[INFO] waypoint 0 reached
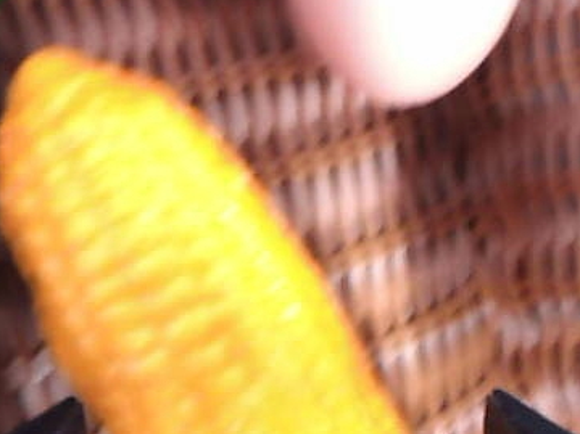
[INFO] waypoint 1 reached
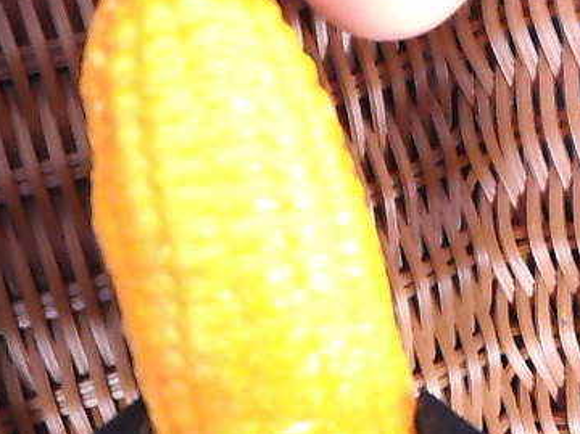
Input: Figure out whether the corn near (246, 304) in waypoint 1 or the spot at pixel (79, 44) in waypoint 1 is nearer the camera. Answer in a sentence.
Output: Depth-wise, of the spot at pixel (79, 44) in waypoint 1 and the corn near (246, 304) in waypoint 1, the nearer is the corn near (246, 304) in waypoint 1.
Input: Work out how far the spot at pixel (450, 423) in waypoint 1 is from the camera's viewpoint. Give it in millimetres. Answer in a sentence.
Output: The spot at pixel (450, 423) in waypoint 1 lies at roughly 107 mm from the camera.
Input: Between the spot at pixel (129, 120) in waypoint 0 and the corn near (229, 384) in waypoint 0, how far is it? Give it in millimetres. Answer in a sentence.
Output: A string stretched from the corn near (229, 384) in waypoint 0 to the spot at pixel (129, 120) in waypoint 0 would measure 44 mm.
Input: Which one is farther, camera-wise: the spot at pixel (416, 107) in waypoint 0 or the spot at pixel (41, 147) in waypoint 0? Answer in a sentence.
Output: Between the spot at pixel (416, 107) in waypoint 0 and the spot at pixel (41, 147) in waypoint 0, the more distant from the lens is the spot at pixel (416, 107) in waypoint 0.
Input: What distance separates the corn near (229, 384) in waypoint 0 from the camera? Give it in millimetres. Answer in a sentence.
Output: From where the picture was taken, the corn near (229, 384) in waypoint 0 is about 111 mm away.
